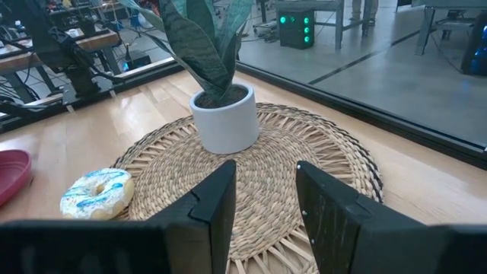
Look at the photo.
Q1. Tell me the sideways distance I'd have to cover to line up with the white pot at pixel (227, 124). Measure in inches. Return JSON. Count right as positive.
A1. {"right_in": -1.3}

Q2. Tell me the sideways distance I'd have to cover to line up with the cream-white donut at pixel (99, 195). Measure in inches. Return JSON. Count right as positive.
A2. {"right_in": -7.3}

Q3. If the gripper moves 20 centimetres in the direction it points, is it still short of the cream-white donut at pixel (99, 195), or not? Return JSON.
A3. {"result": false}

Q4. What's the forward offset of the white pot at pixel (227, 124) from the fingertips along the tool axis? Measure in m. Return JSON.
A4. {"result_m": 0.227}

